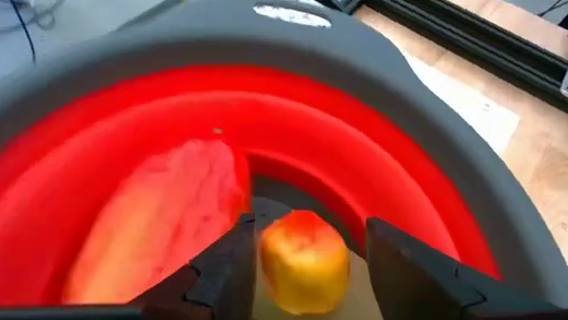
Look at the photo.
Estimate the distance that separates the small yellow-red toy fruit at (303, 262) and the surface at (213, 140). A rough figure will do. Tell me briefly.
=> 6 cm or so.
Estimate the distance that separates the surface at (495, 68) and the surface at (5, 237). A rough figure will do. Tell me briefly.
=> 54 cm or so.
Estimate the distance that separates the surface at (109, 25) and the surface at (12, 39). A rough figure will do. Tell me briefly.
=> 43 cm or so.
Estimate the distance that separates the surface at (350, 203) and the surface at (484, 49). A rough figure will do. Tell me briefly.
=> 44 cm or so.
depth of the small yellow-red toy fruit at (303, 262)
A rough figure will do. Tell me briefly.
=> 11 cm.
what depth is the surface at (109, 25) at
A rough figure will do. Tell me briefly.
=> Close to 172 cm.
